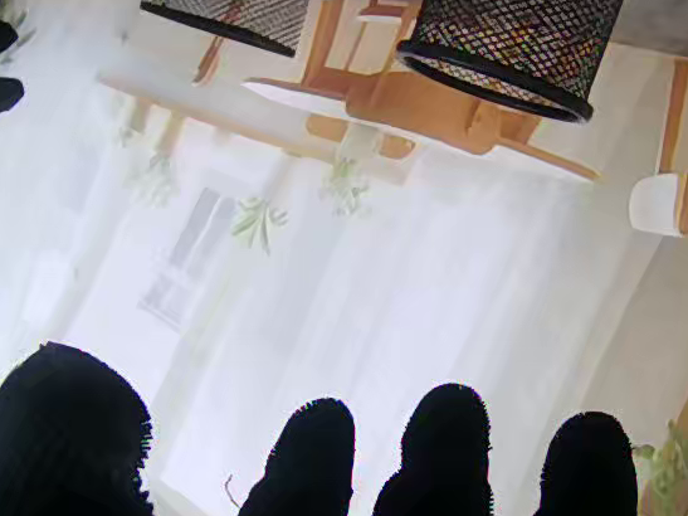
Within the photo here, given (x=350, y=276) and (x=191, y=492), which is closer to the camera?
(x=350, y=276)

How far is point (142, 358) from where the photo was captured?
29.99 inches

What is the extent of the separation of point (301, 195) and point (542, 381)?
307 mm

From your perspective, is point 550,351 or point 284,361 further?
point 284,361

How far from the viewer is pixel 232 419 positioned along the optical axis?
0.670 meters

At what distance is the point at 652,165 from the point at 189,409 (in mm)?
487

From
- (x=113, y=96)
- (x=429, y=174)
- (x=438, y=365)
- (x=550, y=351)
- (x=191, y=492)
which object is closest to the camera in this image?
(x=550, y=351)

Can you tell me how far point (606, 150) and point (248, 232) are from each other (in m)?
0.364

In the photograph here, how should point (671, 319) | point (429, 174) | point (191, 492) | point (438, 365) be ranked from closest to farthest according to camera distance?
1. point (671, 319)
2. point (438, 365)
3. point (429, 174)
4. point (191, 492)

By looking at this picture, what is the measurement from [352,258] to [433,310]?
0.097 metres

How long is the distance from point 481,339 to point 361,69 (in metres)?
0.304

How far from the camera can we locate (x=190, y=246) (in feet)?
2.554

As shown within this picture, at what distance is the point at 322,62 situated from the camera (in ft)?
2.405

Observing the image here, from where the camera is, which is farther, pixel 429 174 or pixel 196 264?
pixel 196 264

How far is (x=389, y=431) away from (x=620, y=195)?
0.271m

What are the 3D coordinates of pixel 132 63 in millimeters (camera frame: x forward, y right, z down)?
(900, -257, -238)

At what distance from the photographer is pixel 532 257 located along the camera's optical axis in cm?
54.7

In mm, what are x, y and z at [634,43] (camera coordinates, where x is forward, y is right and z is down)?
(536, 231, -169)

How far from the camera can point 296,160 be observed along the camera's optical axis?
717mm

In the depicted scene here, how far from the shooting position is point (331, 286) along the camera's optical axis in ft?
2.103

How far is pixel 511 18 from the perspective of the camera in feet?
0.893

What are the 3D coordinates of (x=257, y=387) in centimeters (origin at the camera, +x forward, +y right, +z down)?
(66.1, -8.1, 12.4)

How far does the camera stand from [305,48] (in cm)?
75.5
